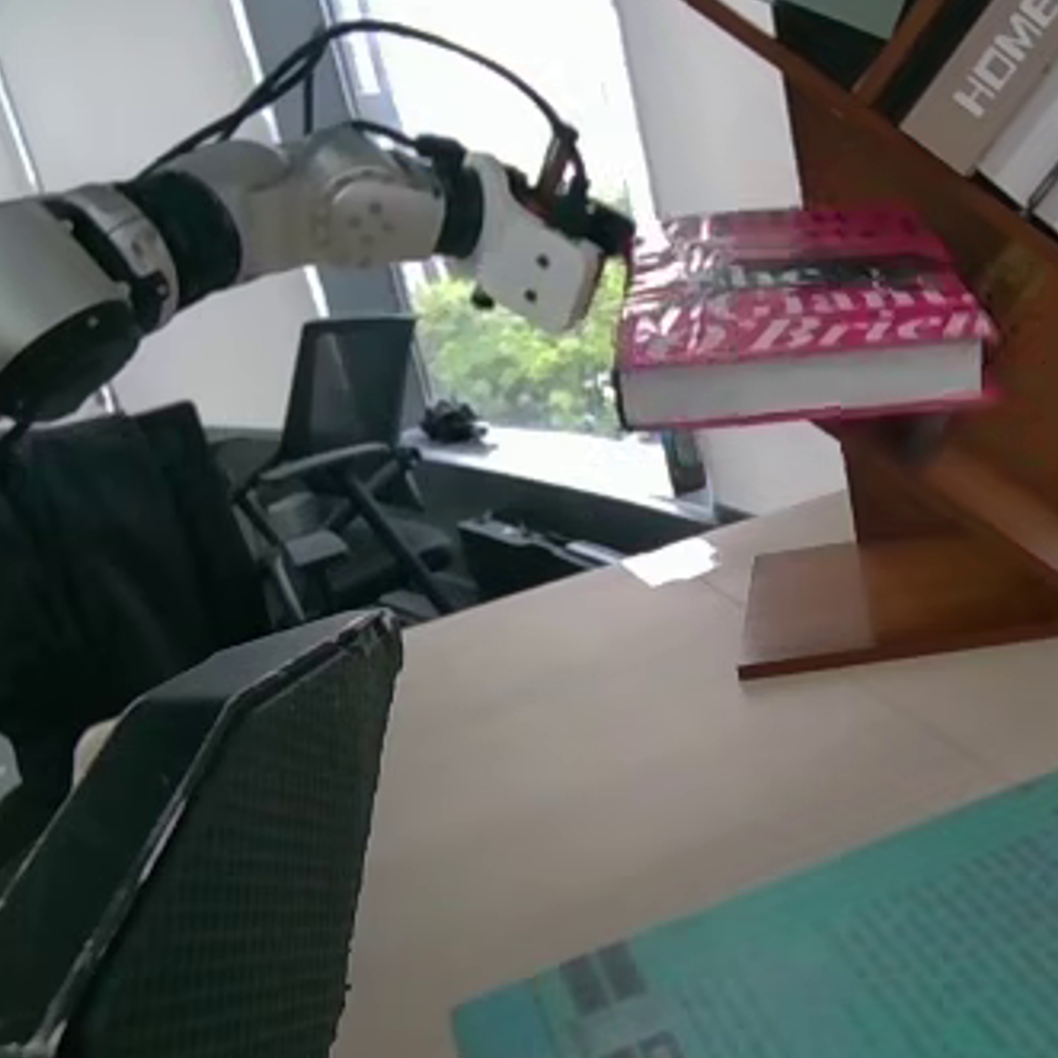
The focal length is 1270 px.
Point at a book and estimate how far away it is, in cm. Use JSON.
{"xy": [803, 324], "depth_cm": 52.6}
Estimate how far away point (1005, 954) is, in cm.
36.9
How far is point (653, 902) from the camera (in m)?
0.479
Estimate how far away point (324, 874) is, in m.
0.084
